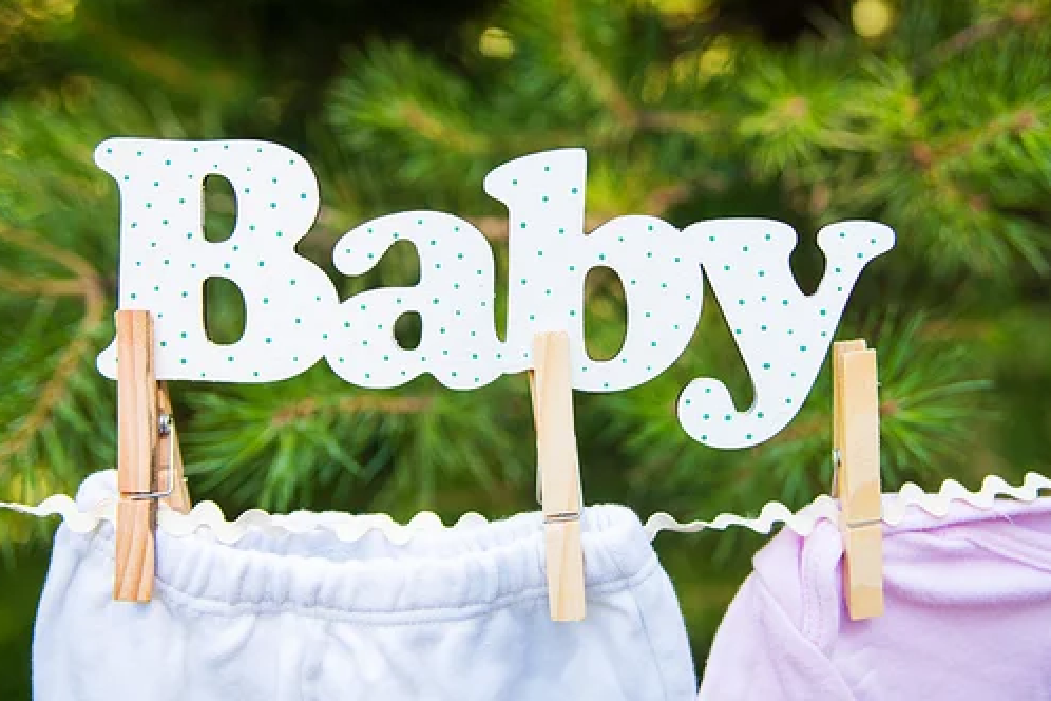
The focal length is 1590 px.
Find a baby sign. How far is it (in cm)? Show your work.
Position in the image: (469, 283)
Edges: (121, 245), (836, 321)
Size in the image = √((836 - 121)² + (321 - 245)²) = 719 px
Actual size ≈ 17.7 cm
Distance = focal length · actual size / size in the image = 1590 · 17.7 / 719 = 39.1 cm
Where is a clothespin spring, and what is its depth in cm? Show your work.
Position in the image: (169, 469)
Edges: (153, 497), (172, 414)
Size in the image = √((172 - 153)² + (497 - 414)²) = 85 px
Actual size ≈ 2.1 cm
Distance = focal length · actual size / size in the image = 1590 · 2.1 / 85 = 39.3 cm
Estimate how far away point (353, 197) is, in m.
0.516
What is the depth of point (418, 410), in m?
0.464
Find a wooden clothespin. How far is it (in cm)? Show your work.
Position in the image: (142, 457)
Edges: (142, 311), (142, 600)
Size in the image = 600 - 311 = 289 px
Actual size ≈ 7.1 cm
Distance = focal length · actual size / size in the image = 1590 · 7.1 / 289 = 39.1 cm
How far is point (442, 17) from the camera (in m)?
0.590
